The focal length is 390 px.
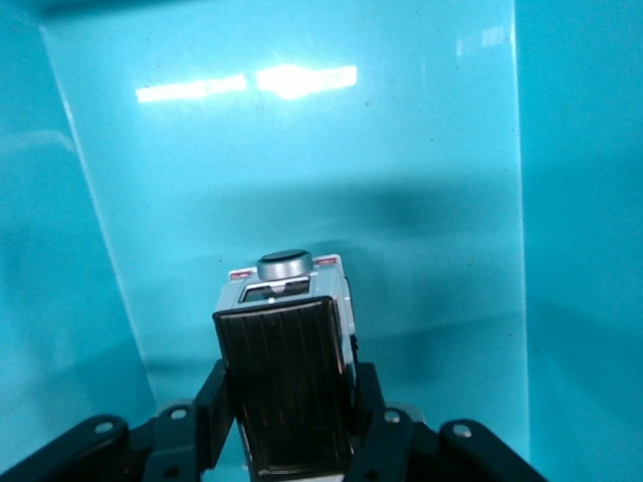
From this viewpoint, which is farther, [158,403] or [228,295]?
[158,403]

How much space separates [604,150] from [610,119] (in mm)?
11

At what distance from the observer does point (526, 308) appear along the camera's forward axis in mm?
216

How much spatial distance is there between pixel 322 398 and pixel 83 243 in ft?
0.449

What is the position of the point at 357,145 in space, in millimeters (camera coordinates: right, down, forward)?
(17, -49, 194)

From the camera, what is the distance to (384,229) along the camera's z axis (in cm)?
20.5

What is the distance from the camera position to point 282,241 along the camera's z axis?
20.6 cm

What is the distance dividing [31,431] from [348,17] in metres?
0.217

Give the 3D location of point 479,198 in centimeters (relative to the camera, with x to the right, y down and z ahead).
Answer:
(8.1, -2.3, 20.2)

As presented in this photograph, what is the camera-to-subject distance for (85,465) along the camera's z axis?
9.5 centimetres

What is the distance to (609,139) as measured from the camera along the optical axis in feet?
0.456

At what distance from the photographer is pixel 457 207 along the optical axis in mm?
203

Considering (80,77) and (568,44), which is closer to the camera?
(568,44)

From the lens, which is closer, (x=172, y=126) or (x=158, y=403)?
(x=172, y=126)

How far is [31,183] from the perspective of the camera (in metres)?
0.162

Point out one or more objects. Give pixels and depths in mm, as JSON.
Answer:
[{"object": "jeep", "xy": [286, 377], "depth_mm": 143}]

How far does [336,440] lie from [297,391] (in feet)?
0.078

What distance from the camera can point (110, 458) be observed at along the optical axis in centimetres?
10.1
